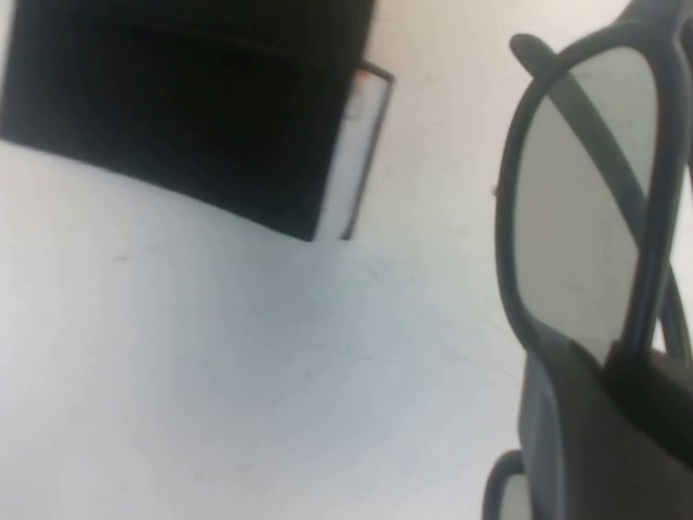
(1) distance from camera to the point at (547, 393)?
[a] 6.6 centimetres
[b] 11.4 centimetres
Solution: b
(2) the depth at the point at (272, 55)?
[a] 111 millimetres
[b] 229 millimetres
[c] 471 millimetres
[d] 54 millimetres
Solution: b
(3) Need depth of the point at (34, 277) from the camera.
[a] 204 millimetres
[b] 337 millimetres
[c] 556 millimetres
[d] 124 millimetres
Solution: b
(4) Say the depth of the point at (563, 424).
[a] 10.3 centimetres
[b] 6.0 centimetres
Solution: a
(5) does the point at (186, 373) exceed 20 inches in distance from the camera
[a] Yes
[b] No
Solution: b
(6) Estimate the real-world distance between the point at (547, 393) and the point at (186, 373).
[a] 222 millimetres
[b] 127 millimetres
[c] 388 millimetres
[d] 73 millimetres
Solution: a
